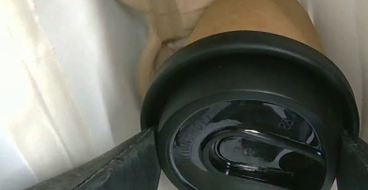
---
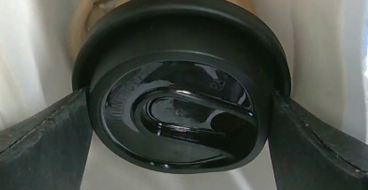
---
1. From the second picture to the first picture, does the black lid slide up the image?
No.
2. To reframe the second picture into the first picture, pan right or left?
Left.
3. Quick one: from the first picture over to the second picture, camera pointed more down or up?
Down.
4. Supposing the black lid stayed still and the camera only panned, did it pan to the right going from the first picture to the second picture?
Yes.
